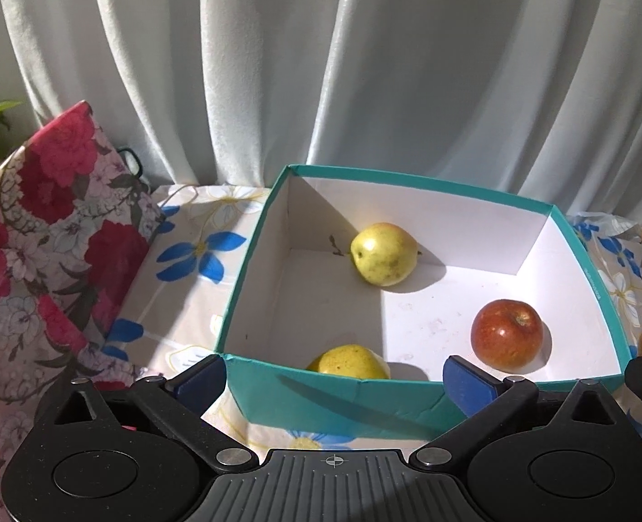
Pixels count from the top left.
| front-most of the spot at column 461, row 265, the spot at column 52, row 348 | The spot at column 52, row 348. |
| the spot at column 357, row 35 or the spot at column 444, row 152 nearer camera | The spot at column 357, row 35. |
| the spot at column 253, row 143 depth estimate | 41 cm. |
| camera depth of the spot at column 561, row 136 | 39 cm. |
